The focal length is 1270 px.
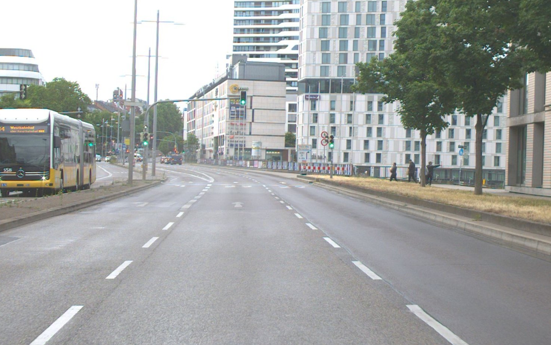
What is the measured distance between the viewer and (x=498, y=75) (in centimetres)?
5216

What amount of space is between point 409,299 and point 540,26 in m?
22.6

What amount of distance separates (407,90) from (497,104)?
18.5 m

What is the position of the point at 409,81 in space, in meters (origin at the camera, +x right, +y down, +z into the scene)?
(6.85, -4.59, 65.11)

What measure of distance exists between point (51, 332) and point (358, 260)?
31.5ft

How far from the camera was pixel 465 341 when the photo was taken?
11.0 m

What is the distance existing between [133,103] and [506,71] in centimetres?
2237

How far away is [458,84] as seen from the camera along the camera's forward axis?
53465 mm

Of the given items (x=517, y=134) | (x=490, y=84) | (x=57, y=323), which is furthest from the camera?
(x=517, y=134)

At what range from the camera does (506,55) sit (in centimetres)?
5086

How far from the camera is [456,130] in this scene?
217 ft

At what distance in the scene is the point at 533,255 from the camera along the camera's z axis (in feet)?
73.2

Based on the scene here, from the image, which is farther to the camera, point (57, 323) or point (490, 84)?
point (490, 84)

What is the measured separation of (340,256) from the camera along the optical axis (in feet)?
69.5

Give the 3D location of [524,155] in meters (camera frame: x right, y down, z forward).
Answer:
(13.40, -0.93, 68.95)

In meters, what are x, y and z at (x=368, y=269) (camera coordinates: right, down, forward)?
(1.37, 1.41, 18.71)

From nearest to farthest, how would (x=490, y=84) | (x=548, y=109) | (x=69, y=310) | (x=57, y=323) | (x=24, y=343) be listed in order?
1. (x=24, y=343)
2. (x=57, y=323)
3. (x=69, y=310)
4. (x=490, y=84)
5. (x=548, y=109)

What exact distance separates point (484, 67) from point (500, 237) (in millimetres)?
25237

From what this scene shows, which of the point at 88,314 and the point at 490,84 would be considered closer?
the point at 88,314

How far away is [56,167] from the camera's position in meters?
49.9

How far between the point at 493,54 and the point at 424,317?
3566 cm

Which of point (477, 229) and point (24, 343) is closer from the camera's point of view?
point (24, 343)

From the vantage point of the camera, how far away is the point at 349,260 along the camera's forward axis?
2034 cm
